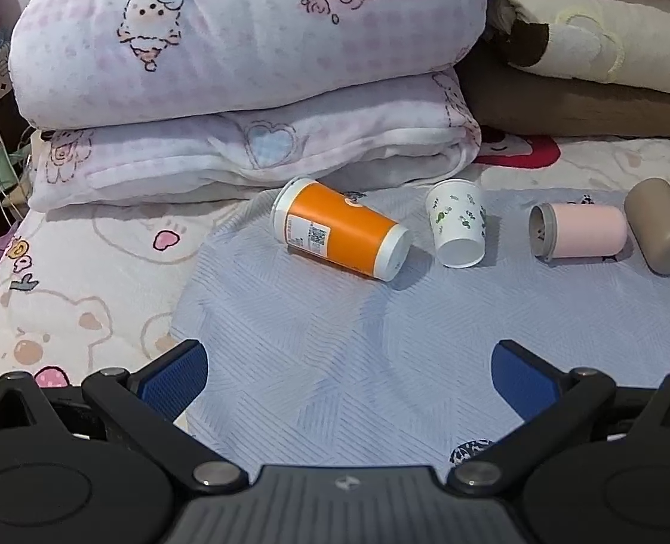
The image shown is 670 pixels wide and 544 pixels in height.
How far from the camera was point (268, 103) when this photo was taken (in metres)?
0.518

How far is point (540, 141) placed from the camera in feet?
2.158

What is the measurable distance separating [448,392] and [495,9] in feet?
1.811

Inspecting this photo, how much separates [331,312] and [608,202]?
405mm

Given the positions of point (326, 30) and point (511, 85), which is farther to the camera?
point (511, 85)

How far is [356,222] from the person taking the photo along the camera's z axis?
1.468 feet

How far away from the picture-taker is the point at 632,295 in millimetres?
425

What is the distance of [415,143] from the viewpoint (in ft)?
1.737

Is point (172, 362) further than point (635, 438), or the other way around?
point (172, 362)

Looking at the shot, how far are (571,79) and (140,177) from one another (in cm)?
65.9

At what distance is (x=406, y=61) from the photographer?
476mm

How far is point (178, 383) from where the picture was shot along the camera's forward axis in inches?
4.74

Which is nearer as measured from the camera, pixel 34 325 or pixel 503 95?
pixel 34 325

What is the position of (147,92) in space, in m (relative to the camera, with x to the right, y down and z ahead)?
(-0.221, -0.206, 0.457)

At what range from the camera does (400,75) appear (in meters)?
0.508

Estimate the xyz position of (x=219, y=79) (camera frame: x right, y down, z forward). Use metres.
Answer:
(-0.133, -0.217, 0.462)

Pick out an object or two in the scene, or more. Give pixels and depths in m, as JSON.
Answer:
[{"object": "pale blue cloth", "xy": [340, 338], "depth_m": 0.426}]

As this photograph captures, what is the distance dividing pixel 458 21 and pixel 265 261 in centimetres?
35.7
